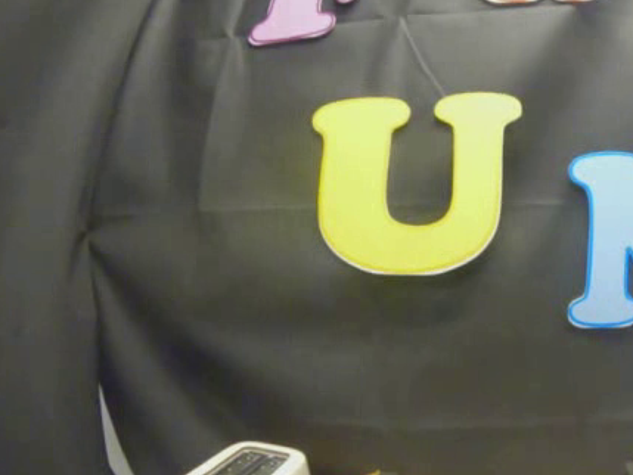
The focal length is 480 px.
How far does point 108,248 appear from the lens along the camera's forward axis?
976 millimetres

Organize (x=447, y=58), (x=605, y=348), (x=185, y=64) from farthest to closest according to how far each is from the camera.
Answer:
(x=185, y=64)
(x=447, y=58)
(x=605, y=348)

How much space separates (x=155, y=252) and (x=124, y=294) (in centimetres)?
13.8

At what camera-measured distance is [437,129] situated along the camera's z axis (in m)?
0.71

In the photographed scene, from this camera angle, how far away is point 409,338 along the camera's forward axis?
2.367 feet

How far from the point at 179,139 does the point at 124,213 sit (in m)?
0.21

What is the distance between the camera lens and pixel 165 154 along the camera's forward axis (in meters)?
0.92

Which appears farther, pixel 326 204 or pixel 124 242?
pixel 124 242

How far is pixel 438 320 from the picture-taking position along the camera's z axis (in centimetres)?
70.4

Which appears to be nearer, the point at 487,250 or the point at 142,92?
the point at 487,250

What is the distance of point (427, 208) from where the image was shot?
0.72 m

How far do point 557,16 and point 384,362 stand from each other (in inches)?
28.35

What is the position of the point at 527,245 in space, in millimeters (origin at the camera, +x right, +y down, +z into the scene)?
(313, 12, 653)

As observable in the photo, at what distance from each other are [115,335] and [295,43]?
758mm

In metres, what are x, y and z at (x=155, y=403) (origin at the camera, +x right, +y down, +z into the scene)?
(-0.379, 0.379, 0.931)

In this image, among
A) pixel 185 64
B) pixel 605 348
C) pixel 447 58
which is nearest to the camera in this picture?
pixel 605 348

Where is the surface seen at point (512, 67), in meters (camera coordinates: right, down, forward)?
(0.292, -0.320, 0.669)

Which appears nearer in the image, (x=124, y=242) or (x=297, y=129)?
(x=297, y=129)

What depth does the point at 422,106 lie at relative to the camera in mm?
724

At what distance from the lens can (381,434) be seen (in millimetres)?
742

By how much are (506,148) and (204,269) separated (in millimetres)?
581

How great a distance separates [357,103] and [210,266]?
41.3cm

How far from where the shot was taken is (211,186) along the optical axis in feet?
2.85
